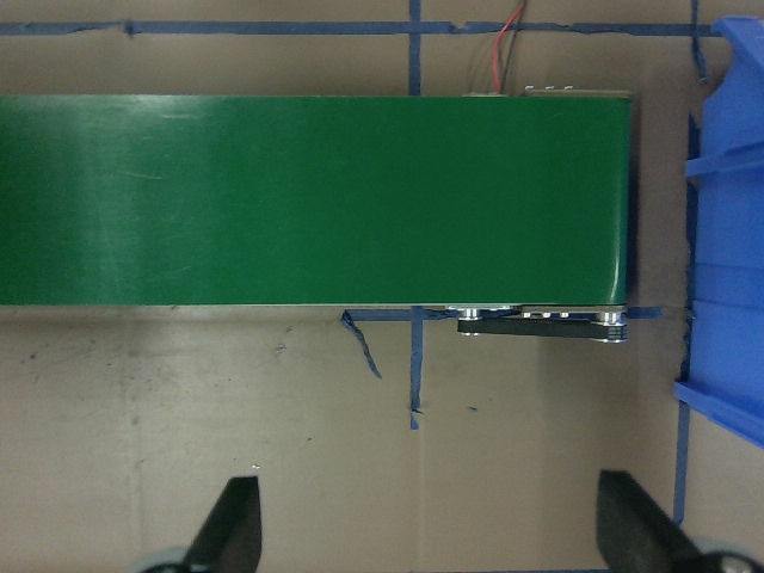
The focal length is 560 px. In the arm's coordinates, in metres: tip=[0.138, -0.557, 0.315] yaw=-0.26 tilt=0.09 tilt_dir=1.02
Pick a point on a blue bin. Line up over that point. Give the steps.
Blue bin: at (722, 388)
Where the gripper would land: (390, 345)
Gap right in the image ≈ 0.256 m
Gap up in the image ≈ -0.034 m
Image right, in the arm's axes = (cos(yaw), sin(yaw)) = (cos(-0.26), sin(-0.26)) = (0.966, -0.257)
Image up, in the arm's axes = (-sin(yaw), cos(yaw)) = (0.257, 0.966)
Move = gap right × image right + gap up × image up = 0.256 × (0.966, -0.257) + (-0.034) × (0.257, 0.966) = (0.239, -0.099) m
Target = tip + move = (0.138, -0.557) + (0.239, -0.099) = (0.377, -0.656) m
Distance to move = √(0.239² + (-0.099)²) = 0.259 m
Lined up already (within 0.02 m)? 0.259 ≥ 0.02, so no
